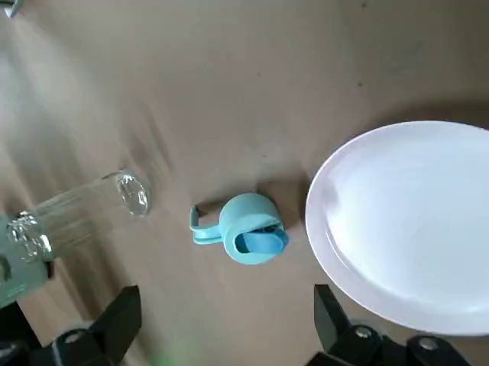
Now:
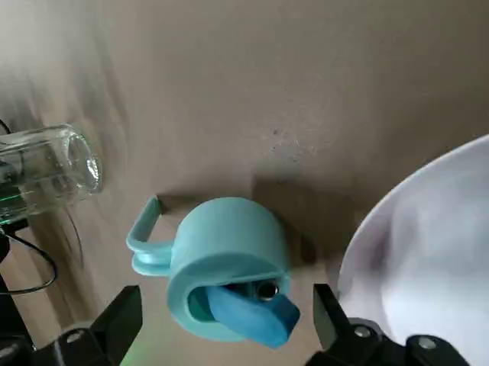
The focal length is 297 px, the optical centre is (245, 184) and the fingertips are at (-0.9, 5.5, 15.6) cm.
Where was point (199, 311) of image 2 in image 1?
[241, 249]
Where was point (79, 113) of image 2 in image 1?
[128, 162]
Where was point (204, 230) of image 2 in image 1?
[235, 210]
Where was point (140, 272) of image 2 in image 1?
[202, 243]
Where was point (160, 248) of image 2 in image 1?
[211, 227]
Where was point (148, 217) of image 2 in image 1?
[194, 218]
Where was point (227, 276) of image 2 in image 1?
[252, 227]
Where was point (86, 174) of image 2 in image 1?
[137, 203]
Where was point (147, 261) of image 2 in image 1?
[204, 236]
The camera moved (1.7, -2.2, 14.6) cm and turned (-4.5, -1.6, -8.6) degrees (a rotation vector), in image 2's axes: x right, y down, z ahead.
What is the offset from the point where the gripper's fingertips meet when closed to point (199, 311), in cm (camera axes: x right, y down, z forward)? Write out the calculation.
In image 1: (241, 249)
Lens distortion: small
Without the rotation = (241, 249) rotated by (4.5, 1.6, 8.6) degrees = (241, 224)
Parallax in y = 224 - 311 = -87 px
Pixels from centre = 224 - 184 = 40 px
Depth = (focal length * move down - pixels from centre * move ahead) / parallax = (297 * (-2.2) - 40 * 14.6) / (-87) = (-653.4 - 584) / (-87) = -1237.4 / (-87) = 14.2 cm
Right of the camera = (x - centre x) * depth / focal length = (199 - 245) * 14.2 / 297 = -2.2 cm
Down from the camera = (y - centre y) * depth / focal length = (311 - 184) * 14.2 / 297 = 6.1 cm
From the fingertips = (right, down, depth) - fingertips = (-2.2, 6.1, 14.2) - (-0.9, 5.5, 15.6) = (-1.3, 0.6, -1.4) cm
Is that point where the fingertips would close? yes
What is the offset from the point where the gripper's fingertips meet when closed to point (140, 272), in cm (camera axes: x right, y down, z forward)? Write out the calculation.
In image 1: (202, 243)
Lens distortion: small
Without the rotation = (202, 243) rotated by (4.5, 1.6, 8.6) degrees = (204, 213)
Parallax in x = 204 - 140 = 64 px
Pixels from centre = 204 - 245 = -41 px
Depth = (focal length * move right - pixels from centre * move ahead) / parallax = (297 * 1.7 - (-41) * 14.6) / 64 = (504.9 - (-598.6)) / 64 = 1103.5 / 64 = 17.2 cm
Right of the camera = (x - centre x) * depth / focal length = (140 - 245) * 17.2 / 297 = -6.1 cm
Down from the camera = (y - centre y) * depth / focal length = (272 - 184) * 17.2 / 297 = 5.1 cm
From the fingertips = (right, down, depth) - fingertips = (-6.1, 5.1, 17.2) - (-0.9, 5.5, 15.6) = (-5.2, -0.4, 1.6) cm
Is that point where the fingertips would close? no
